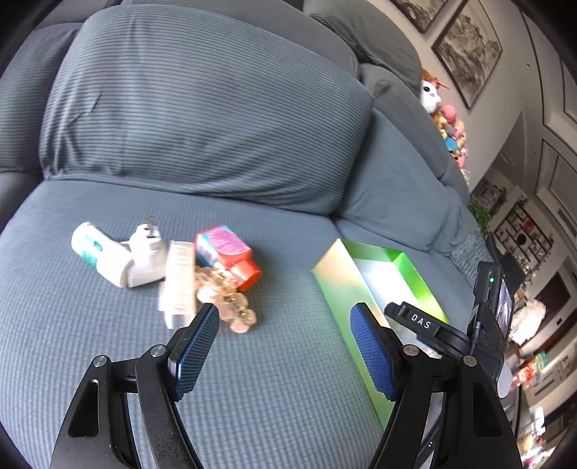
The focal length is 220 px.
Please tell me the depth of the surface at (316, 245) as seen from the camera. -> 41.3 centimeters
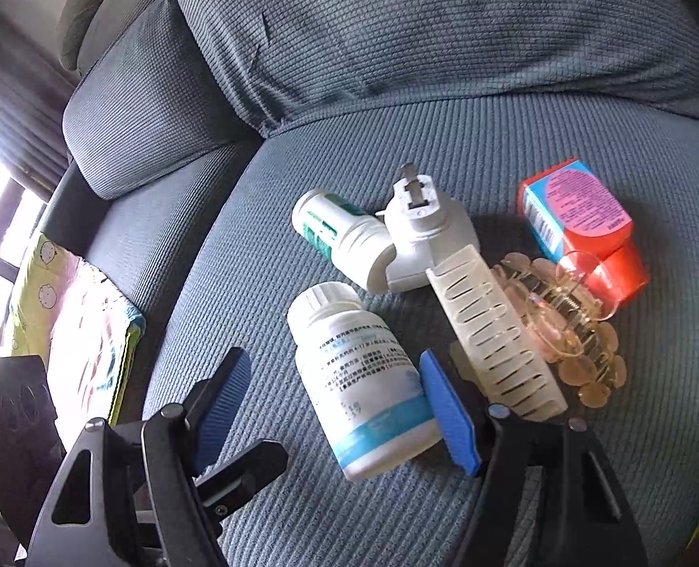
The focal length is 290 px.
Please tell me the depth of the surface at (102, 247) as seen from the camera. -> 50.7 centimeters
